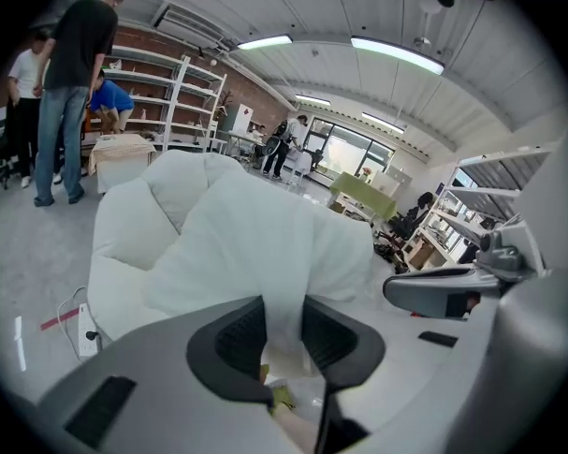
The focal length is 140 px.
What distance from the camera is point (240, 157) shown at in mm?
3626

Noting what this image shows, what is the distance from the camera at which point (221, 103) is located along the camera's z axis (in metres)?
2.752

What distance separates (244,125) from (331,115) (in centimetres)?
335.0

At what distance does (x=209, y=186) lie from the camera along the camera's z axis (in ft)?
1.610

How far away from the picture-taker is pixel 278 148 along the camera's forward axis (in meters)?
2.790

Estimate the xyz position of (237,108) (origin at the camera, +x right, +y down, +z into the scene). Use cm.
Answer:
(-123.2, -316.2, 299.0)

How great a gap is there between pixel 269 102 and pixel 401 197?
227.00 inches

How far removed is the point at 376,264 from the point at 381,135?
4.963m

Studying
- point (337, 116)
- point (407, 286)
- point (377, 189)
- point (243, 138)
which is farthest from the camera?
point (337, 116)

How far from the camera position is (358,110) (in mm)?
3351

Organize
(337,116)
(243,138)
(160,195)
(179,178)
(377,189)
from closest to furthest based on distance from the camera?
(160,195)
(179,178)
(243,138)
(377,189)
(337,116)

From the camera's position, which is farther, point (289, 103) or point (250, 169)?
point (289, 103)

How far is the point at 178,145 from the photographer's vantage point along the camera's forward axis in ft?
8.016

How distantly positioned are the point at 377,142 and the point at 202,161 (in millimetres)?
6002

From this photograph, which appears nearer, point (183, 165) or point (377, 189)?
point (183, 165)

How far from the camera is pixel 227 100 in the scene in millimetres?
2909

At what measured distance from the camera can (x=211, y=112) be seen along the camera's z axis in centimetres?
248.5

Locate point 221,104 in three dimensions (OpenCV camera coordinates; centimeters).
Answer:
(-159.8, -315.5, 276.4)

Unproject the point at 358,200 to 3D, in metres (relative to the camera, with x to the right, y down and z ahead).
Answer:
(0.971, -0.341, 1.695)

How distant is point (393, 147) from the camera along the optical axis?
3918 millimetres

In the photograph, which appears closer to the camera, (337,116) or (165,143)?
(165,143)

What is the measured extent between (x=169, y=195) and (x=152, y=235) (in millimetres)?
142

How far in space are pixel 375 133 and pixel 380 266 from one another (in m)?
4.982
